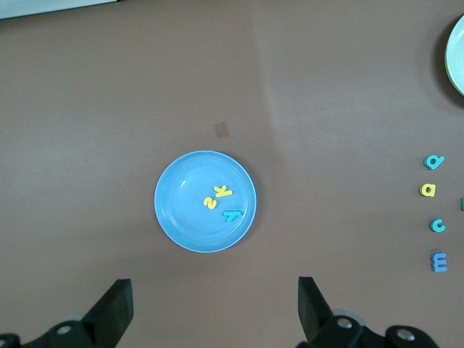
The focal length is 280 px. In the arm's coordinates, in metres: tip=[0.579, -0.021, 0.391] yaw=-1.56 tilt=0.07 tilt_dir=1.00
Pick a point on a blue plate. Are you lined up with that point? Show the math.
Blue plate: at (205, 222)
Spot straight below the gripper: (240, 198)
Gap right in the picture ≈ -0.072 m
Gap up in the picture ≈ -0.048 m
Picture right, in the arm's axes = (cos(yaw), sin(yaw)) = (cos(-1.56), sin(-1.56)) = (0.011, -1.000)
Picture up, in the arm's axes = (-sin(yaw), cos(yaw)) = (1.000, 0.011)
Move = gap right * picture right + gap up * picture up = -0.072 * (0.011, -1.000) + (-0.048) * (1.000, 0.011) = (-0.049, 0.071) m
New position = tip + move = (0.579, -0.021) + (-0.049, 0.071) = (0.530, 0.050) m
Distance to move = sqrt((-0.049)^2 + 0.071^2) = 0.086 m
Lined up (within 0.02 m)? 0.086 >= 0.02, so no
